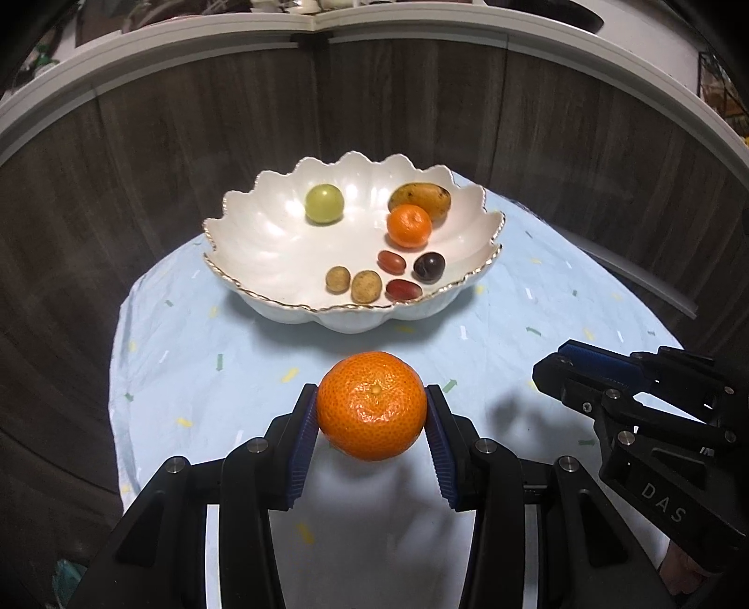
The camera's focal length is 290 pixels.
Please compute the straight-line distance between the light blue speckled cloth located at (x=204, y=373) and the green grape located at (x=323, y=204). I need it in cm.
21.6 centimetres
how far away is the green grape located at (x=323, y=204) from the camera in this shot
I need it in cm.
30.3 centimetres
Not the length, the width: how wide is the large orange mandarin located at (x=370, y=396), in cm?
4.1 centimetres
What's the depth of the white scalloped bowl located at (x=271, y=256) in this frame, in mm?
285 millimetres
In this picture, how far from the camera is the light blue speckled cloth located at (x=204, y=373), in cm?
20.0 centimetres
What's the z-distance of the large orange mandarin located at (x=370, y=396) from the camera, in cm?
9.7 centimetres
